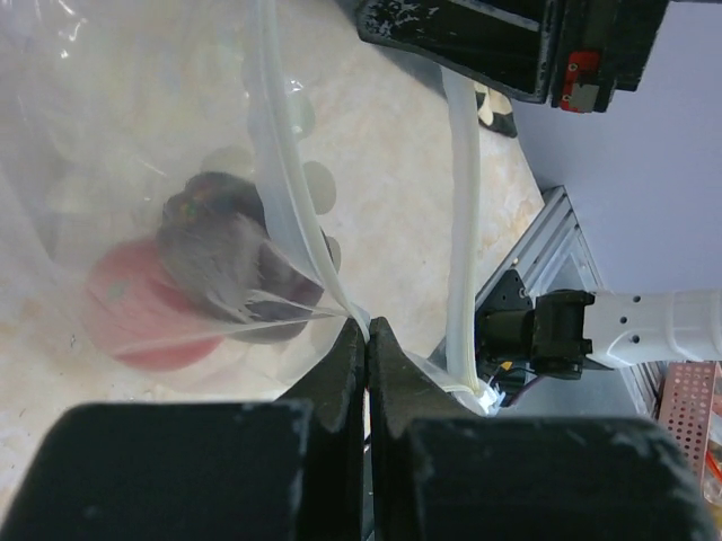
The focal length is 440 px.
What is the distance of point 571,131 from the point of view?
0.654 metres

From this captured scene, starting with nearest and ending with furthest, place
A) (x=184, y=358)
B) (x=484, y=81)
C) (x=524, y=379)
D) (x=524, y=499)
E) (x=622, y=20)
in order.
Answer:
1. (x=524, y=499)
2. (x=622, y=20)
3. (x=484, y=81)
4. (x=184, y=358)
5. (x=524, y=379)

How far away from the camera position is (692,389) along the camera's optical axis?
2.866 ft

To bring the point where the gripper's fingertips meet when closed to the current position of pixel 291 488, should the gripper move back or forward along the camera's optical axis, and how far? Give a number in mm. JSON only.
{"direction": "back", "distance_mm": 117}

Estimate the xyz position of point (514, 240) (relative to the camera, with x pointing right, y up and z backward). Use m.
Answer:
(0.207, 0.043, -0.614)

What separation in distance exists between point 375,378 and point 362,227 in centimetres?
35.0

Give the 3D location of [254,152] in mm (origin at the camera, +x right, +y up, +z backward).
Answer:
(-93, 98, -364)

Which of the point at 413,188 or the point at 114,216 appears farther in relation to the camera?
the point at 413,188

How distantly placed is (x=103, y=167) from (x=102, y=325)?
106 mm

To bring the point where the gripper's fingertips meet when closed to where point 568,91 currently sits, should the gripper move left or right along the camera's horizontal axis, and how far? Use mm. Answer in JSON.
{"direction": "right", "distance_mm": 56}

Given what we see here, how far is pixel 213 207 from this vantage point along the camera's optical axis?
32.6 cm

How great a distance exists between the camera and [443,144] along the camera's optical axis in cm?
53.2

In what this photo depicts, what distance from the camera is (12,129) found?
26.6 centimetres

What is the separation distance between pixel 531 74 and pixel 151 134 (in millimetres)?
278

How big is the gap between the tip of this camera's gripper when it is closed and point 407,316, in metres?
0.323

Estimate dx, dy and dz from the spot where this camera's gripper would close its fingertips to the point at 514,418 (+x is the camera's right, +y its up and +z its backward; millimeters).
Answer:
(10, 8, 116)

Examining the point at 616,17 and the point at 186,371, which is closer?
the point at 616,17

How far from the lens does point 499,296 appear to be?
0.563 metres

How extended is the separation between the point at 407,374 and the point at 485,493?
0.065m

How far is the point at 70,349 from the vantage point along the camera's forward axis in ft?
0.907

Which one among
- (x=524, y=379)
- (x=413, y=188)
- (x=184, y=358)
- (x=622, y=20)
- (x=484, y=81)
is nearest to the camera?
(x=622, y=20)

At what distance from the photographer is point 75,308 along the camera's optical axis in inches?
11.01

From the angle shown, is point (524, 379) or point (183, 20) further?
point (524, 379)

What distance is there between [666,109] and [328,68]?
45.1 centimetres

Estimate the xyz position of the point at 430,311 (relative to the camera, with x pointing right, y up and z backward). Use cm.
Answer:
(7.1, -4.5, -49.1)

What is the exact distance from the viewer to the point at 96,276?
0.284 meters

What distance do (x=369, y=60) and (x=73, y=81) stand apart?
0.281 metres
